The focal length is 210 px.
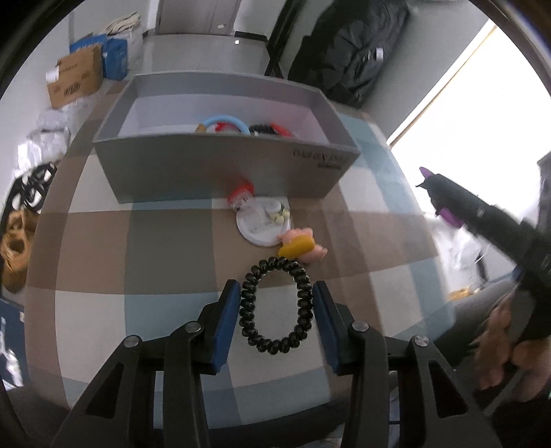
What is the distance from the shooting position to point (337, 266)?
165mm

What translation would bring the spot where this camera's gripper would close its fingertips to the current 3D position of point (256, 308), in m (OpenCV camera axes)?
(-0.012, 0.013, 0.001)

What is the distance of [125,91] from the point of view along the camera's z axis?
0.334ft

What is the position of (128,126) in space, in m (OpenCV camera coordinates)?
(-0.121, -0.090, 0.128)

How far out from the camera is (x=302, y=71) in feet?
1.433

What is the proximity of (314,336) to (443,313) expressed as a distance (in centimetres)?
18.3

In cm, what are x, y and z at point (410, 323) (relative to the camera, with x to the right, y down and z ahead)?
(13.1, 8.5, 16.2)

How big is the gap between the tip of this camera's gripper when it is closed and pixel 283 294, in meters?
0.014

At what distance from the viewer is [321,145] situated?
0.417ft

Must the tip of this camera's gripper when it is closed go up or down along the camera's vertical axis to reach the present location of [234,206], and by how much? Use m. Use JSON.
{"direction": "up", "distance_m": 0.054}

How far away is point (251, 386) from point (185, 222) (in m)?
0.119

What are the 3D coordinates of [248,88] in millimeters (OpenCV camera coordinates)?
(-24, -135, 162)

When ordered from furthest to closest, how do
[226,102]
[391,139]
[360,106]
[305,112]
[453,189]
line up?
[360,106] → [391,139] → [305,112] → [226,102] → [453,189]

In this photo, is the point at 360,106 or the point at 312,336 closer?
the point at 312,336

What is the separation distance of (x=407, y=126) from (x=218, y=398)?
54.1 centimetres

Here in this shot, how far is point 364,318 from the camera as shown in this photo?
0.151m

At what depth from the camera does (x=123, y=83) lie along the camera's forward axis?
0.603 feet

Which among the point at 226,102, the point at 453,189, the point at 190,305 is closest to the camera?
the point at 453,189

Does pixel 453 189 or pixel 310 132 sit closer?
pixel 453 189

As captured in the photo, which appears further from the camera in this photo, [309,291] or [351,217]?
[351,217]

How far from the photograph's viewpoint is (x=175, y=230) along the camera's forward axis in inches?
5.37

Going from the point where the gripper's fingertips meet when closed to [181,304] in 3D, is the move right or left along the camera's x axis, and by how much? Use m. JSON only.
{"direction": "left", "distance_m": 0.057}

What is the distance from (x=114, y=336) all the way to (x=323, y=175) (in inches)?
7.36

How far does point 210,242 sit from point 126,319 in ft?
0.261

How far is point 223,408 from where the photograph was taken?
0.310 feet

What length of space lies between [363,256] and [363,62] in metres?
0.446

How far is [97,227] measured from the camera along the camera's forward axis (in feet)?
0.377
